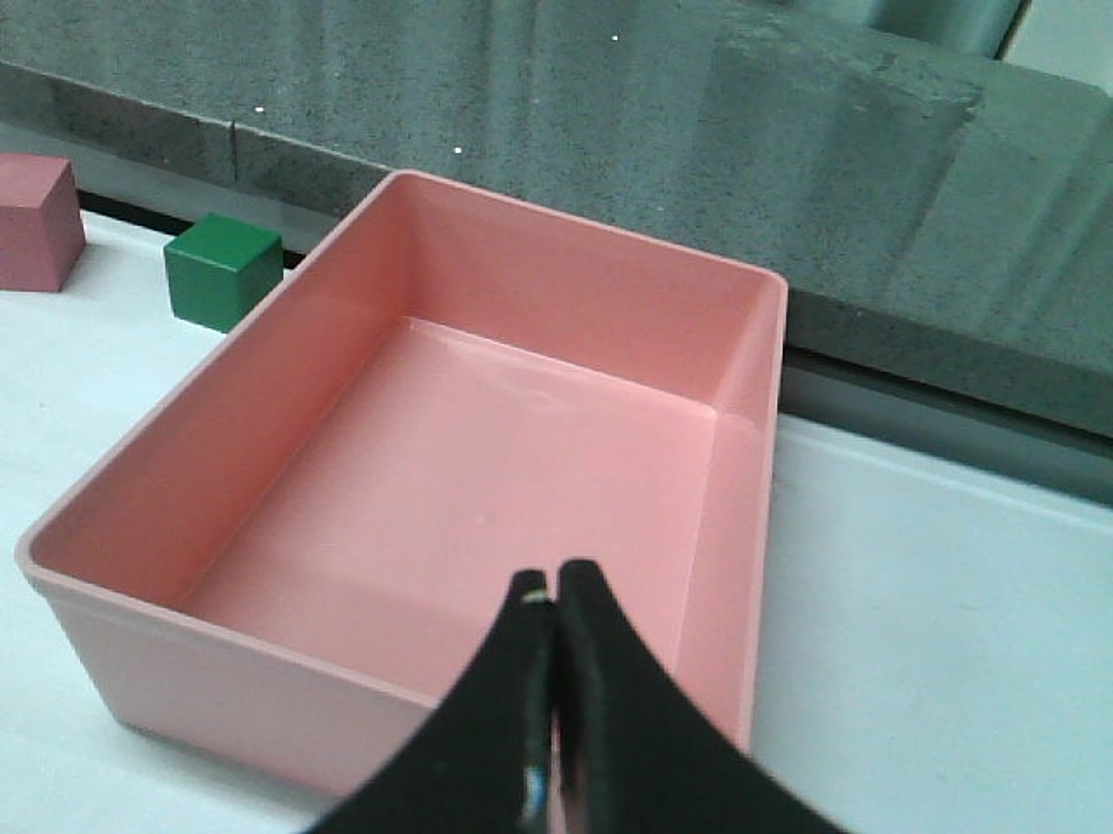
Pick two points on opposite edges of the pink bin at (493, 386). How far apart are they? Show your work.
Real span ≈ 24.8 cm
Edge pixels: (104, 460), (766, 515)
Apparent span = √((766 - 104)² + (515 - 460)²) = 664 px
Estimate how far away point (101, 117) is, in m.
0.54
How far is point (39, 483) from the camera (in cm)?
41.2
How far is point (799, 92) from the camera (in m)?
0.77
